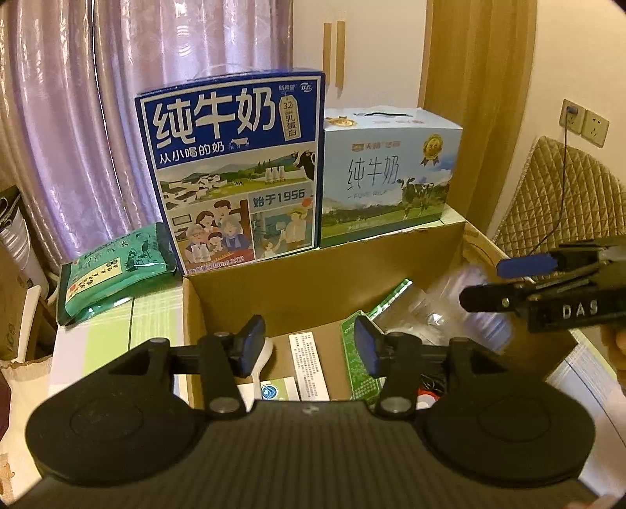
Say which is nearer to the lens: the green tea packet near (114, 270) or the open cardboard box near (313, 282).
The open cardboard box
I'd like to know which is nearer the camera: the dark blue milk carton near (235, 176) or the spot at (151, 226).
The dark blue milk carton near (235, 176)
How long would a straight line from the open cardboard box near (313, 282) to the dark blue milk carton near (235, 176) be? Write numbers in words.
Seventeen centimetres
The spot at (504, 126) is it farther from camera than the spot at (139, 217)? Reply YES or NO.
NO
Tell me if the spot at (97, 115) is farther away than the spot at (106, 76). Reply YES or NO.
YES
